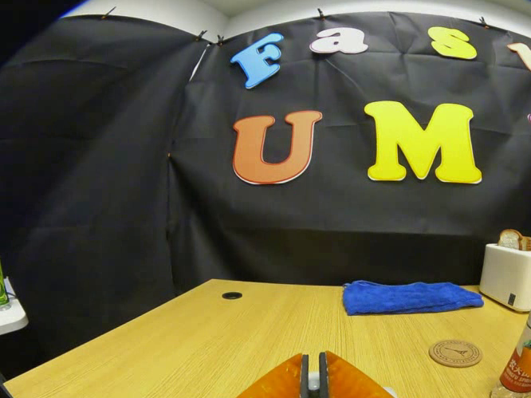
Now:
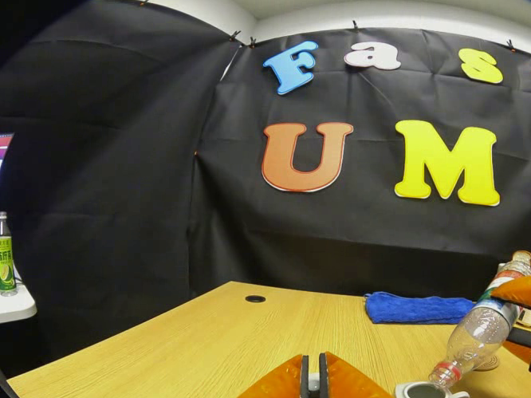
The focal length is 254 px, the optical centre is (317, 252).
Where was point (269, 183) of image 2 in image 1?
[240, 177]
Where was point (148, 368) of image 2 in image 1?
[119, 368]
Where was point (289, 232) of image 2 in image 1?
[264, 226]
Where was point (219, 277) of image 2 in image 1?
[202, 276]
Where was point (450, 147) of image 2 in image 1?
[423, 126]
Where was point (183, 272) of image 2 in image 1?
[167, 273]
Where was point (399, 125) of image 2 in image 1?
[368, 107]
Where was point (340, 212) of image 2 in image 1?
[314, 201]
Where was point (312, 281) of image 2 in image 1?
[291, 273]
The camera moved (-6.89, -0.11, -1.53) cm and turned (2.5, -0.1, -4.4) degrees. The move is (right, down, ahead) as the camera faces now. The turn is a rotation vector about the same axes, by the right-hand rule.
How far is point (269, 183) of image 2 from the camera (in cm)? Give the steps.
Match in image 1: (240, 177)
Lens distortion: too large to triangulate
Depth: about 82.5 cm
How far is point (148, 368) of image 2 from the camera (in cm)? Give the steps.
Match in image 1: (119, 368)
Lens distortion: too large to triangulate
Depth: about 25.0 cm
